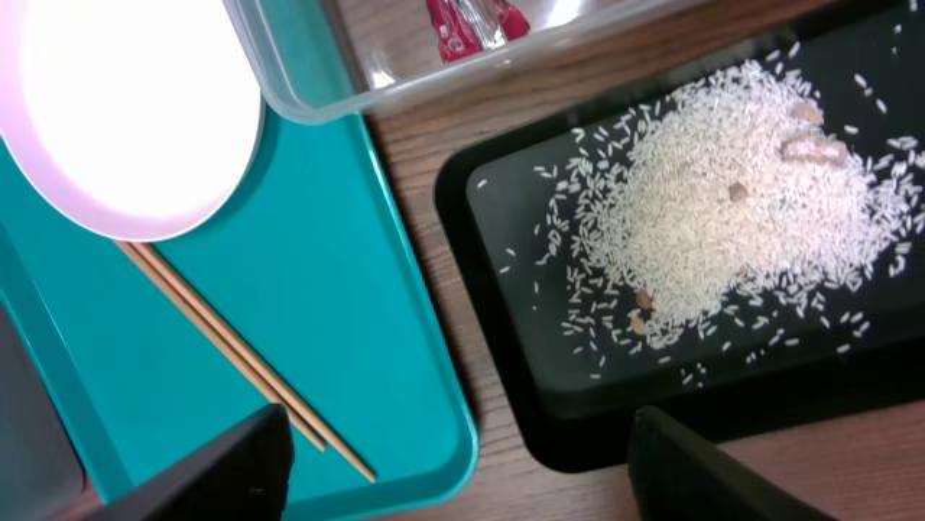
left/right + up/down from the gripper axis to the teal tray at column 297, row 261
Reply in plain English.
To line the gripper up with the teal tray at column 297, row 261 in its own frame, it should move 10.5 cm to the left and 5.6 cm down.
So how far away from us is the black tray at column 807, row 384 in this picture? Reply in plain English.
The black tray at column 807, row 384 sits about 25.9 cm away.
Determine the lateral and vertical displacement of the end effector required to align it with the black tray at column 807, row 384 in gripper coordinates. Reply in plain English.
It's 19.4 cm to the right and 10.0 cm down.
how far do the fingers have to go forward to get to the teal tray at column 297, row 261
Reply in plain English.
Around 20.2 cm to go.
